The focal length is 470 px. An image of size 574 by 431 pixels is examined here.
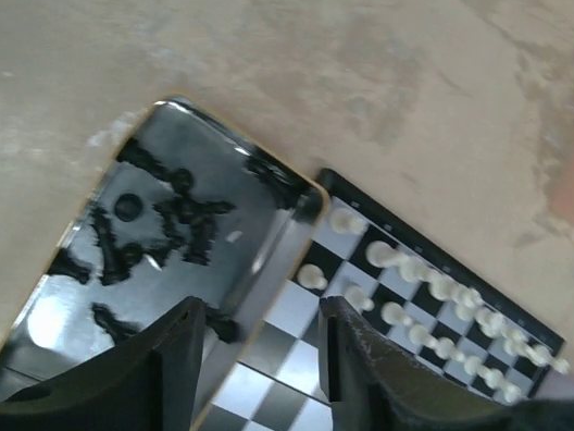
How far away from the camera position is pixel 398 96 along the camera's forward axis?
34.2 centimetres

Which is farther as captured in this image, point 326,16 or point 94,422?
point 326,16

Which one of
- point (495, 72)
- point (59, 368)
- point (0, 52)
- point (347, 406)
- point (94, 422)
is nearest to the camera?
point (94, 422)

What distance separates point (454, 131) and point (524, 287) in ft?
0.514

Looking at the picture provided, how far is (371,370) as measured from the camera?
0.282ft

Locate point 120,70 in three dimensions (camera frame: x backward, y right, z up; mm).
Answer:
(-279, -99, 86)

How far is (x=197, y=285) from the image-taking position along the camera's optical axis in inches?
12.06

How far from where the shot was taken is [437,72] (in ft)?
1.150

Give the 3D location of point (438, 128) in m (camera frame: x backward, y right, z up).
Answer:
(-0.357, 0.116, 0.066)

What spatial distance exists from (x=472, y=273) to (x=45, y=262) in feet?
0.996

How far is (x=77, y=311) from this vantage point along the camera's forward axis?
0.929 feet

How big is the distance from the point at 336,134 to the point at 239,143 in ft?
0.232

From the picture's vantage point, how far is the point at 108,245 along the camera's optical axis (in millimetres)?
282

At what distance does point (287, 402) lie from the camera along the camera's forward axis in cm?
32.3

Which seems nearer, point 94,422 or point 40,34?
point 94,422

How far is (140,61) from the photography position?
283 millimetres

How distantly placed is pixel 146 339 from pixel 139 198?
0.198 m

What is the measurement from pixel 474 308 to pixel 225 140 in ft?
0.755

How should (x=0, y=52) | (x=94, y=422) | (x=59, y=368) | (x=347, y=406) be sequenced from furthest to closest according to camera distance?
(x=59, y=368) > (x=0, y=52) > (x=347, y=406) > (x=94, y=422)

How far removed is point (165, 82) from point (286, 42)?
83 mm

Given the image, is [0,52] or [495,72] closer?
[0,52]

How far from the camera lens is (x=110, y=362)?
0.289ft

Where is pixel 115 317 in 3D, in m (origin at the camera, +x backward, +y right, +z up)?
(-0.292, -0.107, -0.064)
